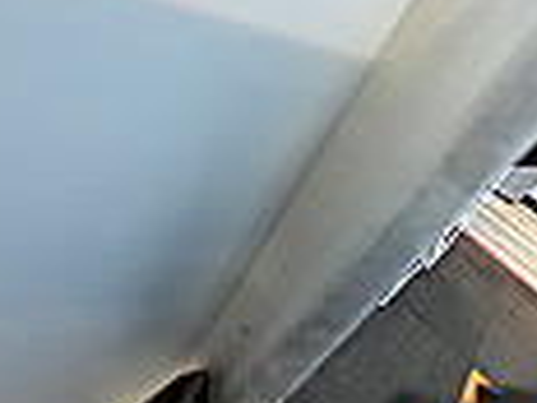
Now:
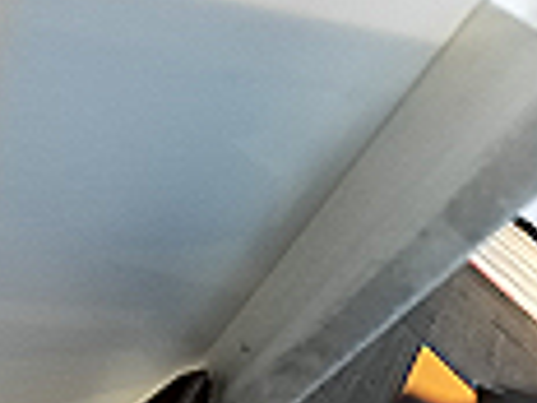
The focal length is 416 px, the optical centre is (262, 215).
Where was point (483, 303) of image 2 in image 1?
[534, 320]
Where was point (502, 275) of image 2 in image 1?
out of view
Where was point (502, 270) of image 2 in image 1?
out of view
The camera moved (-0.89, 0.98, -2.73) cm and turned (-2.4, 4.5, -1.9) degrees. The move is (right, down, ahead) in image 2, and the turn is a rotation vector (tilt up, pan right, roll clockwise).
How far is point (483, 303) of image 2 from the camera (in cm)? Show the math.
Match in image 1: (534, 320)
Lens distortion: small
With the camera's turn undone = (534, 320) rotated by (2.4, -4.5, 1.9) degrees = (484, 305)
Parallax in y = 305 - 303 = 2 px, too small to triangulate
Depth by eye ~ 227.6 cm
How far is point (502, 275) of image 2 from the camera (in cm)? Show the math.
Match in image 1: out of view, so can't triangulate
Depth by eye ~ 263.6 cm
